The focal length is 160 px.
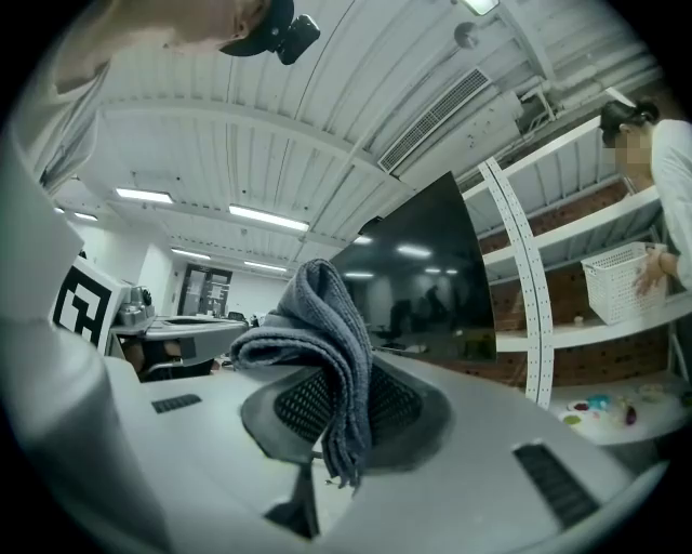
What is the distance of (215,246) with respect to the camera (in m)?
3.85

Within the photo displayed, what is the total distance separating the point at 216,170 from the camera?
5.384 feet

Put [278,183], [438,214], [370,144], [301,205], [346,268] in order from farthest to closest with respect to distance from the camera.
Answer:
[301,205]
[278,183]
[370,144]
[346,268]
[438,214]

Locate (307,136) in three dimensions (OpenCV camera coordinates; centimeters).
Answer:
(-40.3, -126.7, 122.2)

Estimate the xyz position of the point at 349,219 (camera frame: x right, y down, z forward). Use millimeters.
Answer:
(-24, -977, 2831)

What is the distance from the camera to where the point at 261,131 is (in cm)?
126.6

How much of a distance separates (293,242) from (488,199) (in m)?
3.68

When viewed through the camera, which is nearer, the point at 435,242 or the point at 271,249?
the point at 435,242

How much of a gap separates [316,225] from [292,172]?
50.09 inches

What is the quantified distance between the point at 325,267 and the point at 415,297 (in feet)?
2.09

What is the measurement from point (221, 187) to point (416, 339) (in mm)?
3086

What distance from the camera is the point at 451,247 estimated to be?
53.4cm

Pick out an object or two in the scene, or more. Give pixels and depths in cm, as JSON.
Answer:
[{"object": "cloth", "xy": [319, 347], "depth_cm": 7.5}, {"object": "TV screen", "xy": [426, 281], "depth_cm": 61.6}]

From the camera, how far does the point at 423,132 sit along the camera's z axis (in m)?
1.06

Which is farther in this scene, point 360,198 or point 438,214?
point 360,198

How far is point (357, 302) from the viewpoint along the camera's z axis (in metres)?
1.03

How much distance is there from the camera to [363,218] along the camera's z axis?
2793 mm

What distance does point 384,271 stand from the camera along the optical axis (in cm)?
84.0
